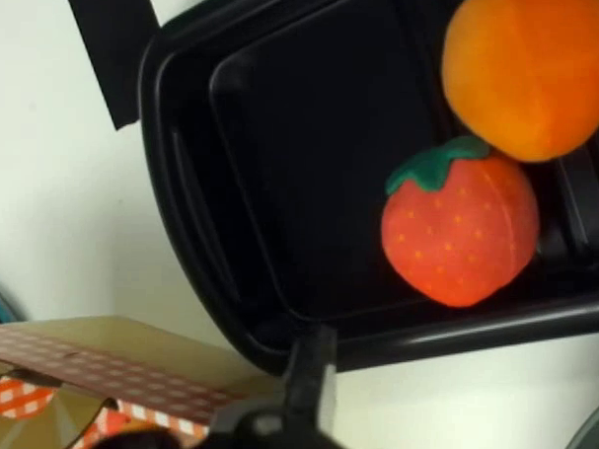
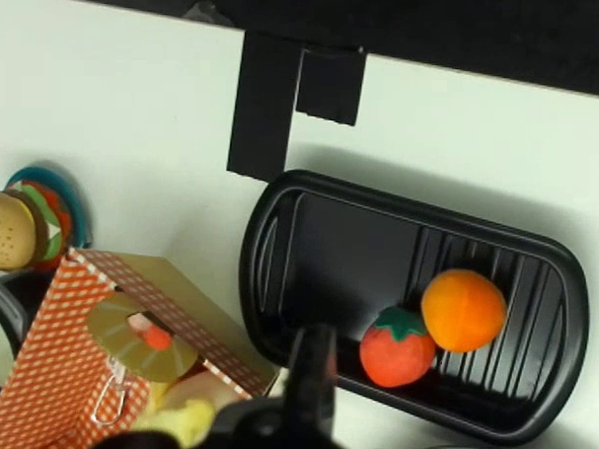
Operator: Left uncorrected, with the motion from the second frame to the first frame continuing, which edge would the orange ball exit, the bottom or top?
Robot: Top.
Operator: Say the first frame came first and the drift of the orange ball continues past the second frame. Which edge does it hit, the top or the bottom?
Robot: The bottom.
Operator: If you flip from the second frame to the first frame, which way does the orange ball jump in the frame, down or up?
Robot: Up.
